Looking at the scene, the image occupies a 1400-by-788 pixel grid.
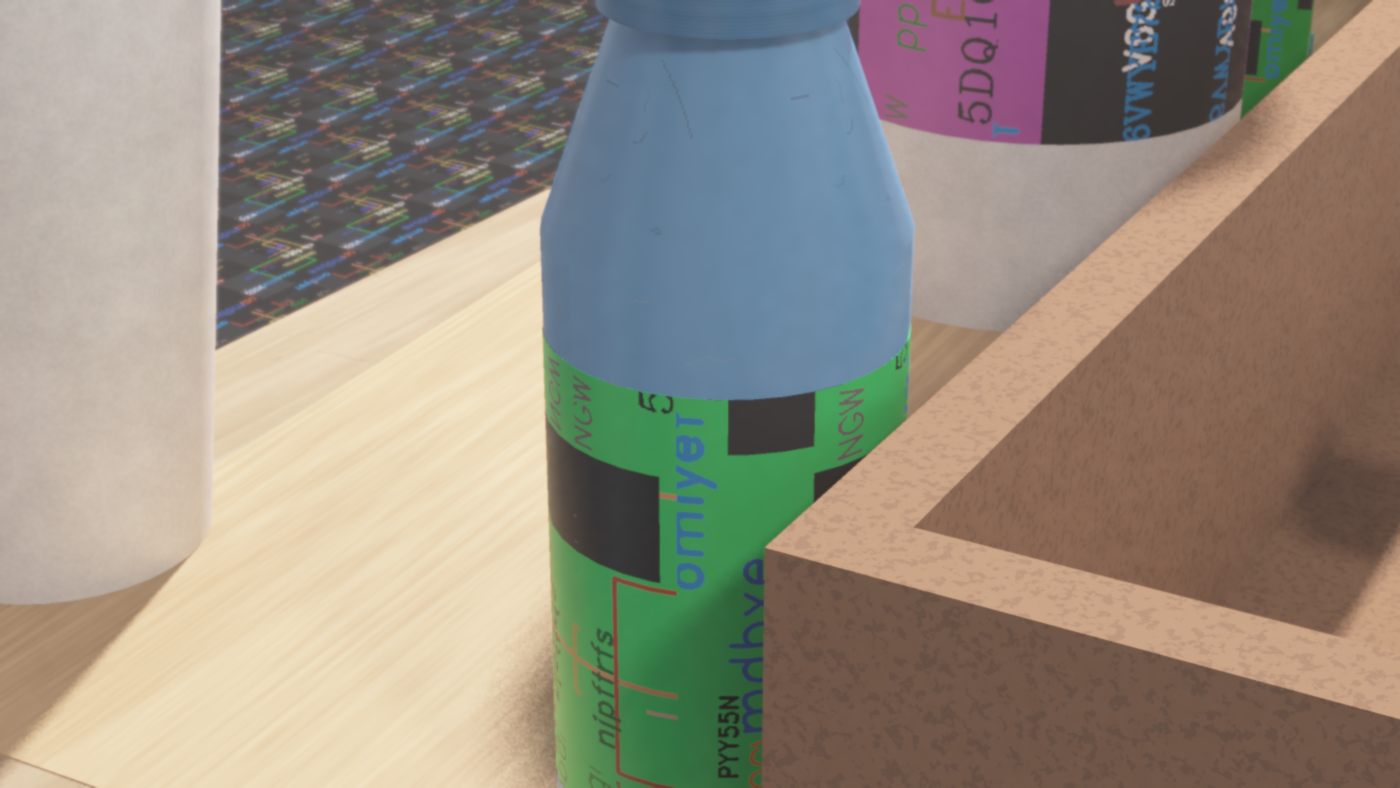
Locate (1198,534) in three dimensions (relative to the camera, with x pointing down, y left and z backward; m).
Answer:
(0.021, -0.073, -0.342)

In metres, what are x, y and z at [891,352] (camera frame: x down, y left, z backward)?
(-0.005, -0.022, -0.270)

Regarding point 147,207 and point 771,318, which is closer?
point 771,318

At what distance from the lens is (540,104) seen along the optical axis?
2966 mm

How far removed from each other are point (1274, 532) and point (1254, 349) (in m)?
0.050

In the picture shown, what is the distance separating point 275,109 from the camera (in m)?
2.949

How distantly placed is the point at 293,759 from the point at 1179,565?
0.130m

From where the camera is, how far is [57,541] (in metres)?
0.367

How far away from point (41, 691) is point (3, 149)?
81 mm

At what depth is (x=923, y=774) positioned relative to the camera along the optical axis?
23.5 centimetres

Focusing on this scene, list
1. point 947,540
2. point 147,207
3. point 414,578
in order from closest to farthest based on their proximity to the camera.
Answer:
point 947,540
point 147,207
point 414,578

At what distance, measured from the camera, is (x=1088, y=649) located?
220 millimetres

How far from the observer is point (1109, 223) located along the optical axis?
18.13 inches

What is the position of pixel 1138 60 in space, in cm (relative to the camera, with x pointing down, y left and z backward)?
(-6.4, -8.4, -44.7)

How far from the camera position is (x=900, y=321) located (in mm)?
270

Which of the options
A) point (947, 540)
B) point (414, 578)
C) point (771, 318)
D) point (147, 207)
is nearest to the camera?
point (947, 540)

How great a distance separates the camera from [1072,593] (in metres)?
0.226

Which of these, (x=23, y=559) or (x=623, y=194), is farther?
(x=23, y=559)

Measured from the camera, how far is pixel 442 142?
283.2 centimetres

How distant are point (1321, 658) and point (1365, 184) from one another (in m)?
0.194

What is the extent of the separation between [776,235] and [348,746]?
12.1 centimetres

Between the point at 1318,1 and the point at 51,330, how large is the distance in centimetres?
45.5
